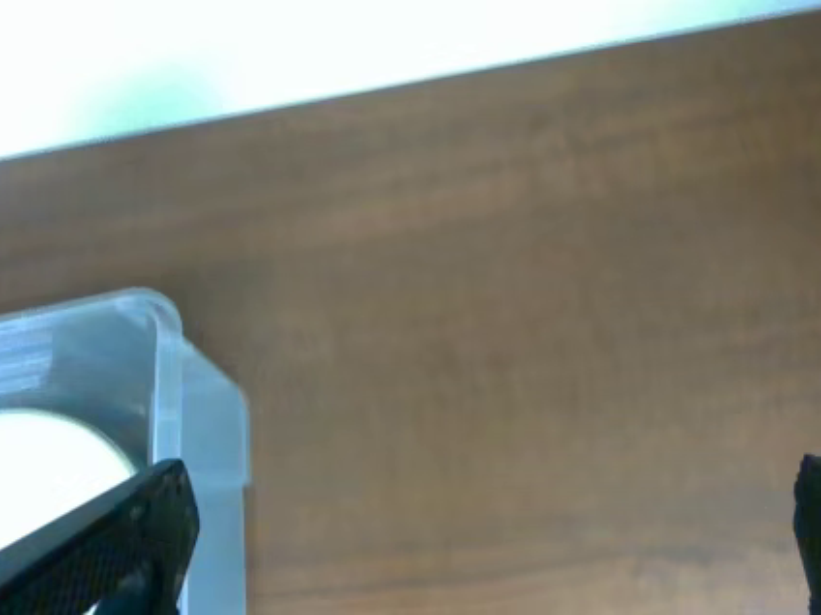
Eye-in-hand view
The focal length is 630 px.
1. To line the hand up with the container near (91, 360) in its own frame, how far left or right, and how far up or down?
left by 240 mm, down by 141 mm
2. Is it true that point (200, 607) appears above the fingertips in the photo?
no
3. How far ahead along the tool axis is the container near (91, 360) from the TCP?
roughly 250 mm
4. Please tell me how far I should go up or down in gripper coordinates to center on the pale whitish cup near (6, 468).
down by 210 mm
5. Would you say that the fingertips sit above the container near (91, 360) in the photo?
no
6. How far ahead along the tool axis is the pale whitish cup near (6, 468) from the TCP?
roughly 231 mm
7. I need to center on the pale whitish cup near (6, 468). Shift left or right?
left
